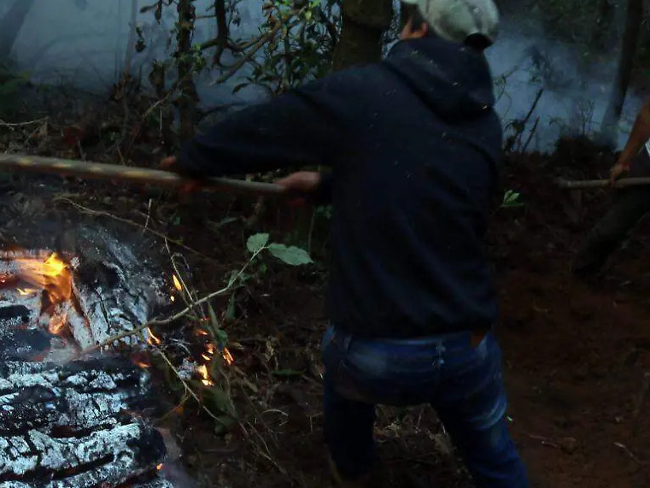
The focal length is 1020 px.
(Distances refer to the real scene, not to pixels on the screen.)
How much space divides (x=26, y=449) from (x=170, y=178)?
99 centimetres

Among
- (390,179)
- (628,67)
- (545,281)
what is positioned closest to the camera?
(390,179)

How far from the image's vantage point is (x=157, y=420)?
3976 mm

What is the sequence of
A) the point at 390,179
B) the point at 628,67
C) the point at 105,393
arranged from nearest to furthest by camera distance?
the point at 390,179 < the point at 105,393 < the point at 628,67

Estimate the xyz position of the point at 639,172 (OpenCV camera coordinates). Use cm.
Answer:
(191, -44, 604)

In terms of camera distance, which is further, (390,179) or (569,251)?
(569,251)

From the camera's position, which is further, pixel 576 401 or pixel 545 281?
pixel 545 281

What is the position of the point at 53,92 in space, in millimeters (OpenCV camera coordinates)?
(-1775, -994, 6937)

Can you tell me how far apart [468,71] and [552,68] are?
6.74 meters

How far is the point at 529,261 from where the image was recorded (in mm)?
6608

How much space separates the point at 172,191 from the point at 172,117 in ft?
2.42

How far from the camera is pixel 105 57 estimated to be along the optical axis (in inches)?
321

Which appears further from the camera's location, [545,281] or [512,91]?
[512,91]

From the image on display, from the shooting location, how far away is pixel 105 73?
25.9 feet

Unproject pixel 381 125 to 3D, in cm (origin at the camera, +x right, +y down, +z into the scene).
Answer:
(18, -37, 317)

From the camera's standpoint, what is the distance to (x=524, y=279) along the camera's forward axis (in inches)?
251

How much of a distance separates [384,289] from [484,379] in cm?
51

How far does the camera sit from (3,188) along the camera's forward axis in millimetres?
5349

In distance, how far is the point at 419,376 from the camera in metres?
3.29

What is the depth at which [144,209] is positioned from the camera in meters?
5.30

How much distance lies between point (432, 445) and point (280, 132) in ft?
6.03

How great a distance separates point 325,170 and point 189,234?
1.16m

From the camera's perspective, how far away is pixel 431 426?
15.1 feet
